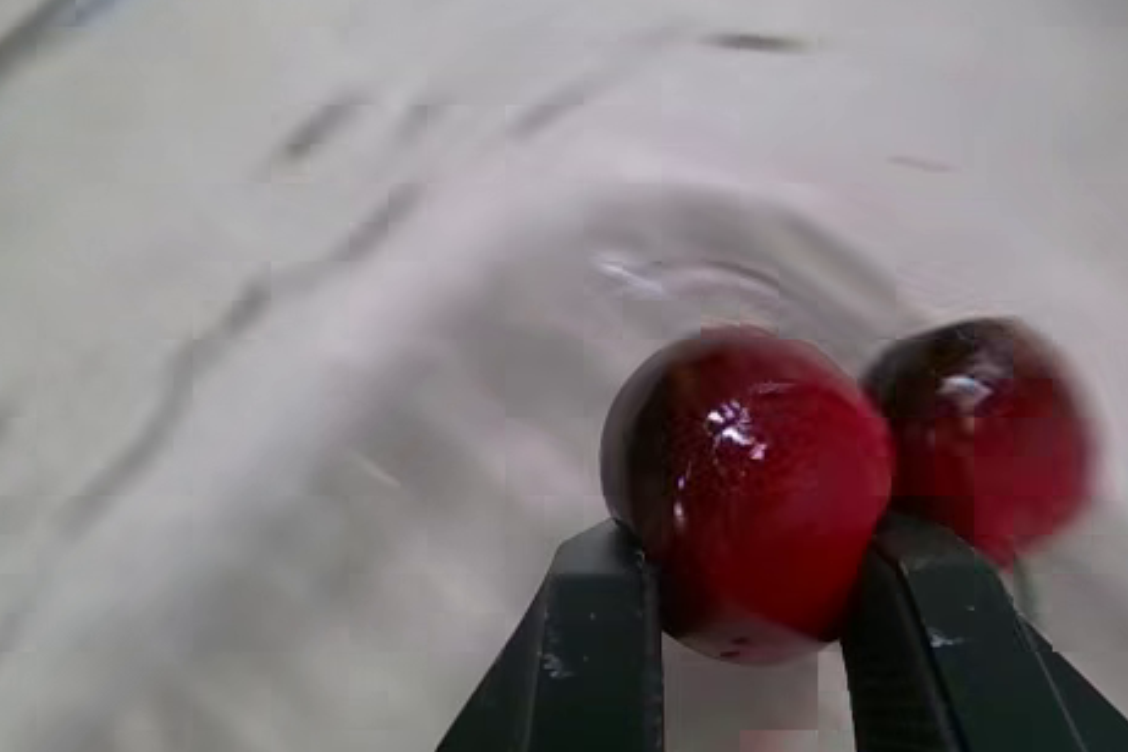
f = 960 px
the gripped cherry at (745, 455) camera distance (cm) = 7.9
width of the gripped cherry at (745, 455) in scene (cm) = 2.6
